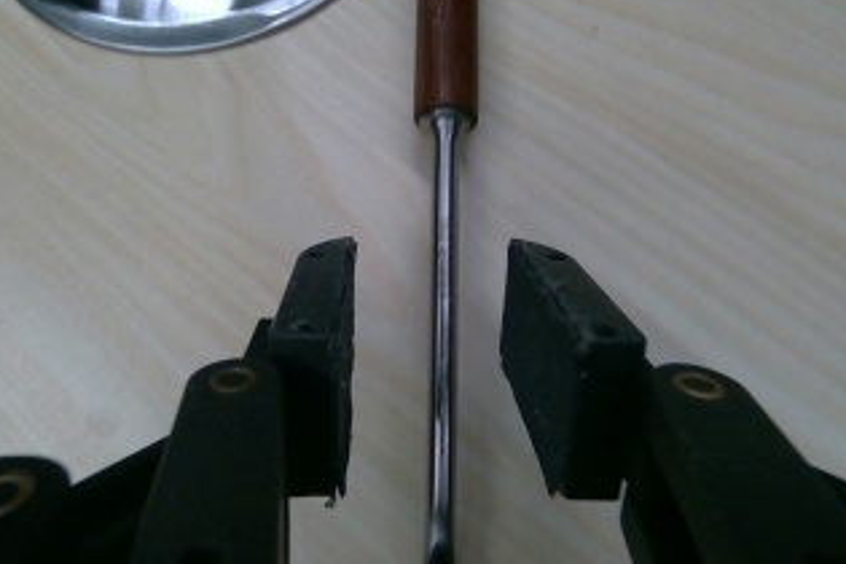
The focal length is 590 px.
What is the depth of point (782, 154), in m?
0.16
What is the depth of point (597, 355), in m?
0.07
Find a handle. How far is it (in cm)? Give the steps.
Pixel: (441, 84)
Edge pixels: (417, 21), (476, 21)
Apparent span = 476 - 417 = 59 px
Actual span ≈ 1.6 cm
Depth = focal length × actual span / apparent span = 590 × 1.6 / 59 = 16.0 cm
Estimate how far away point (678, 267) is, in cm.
15.3
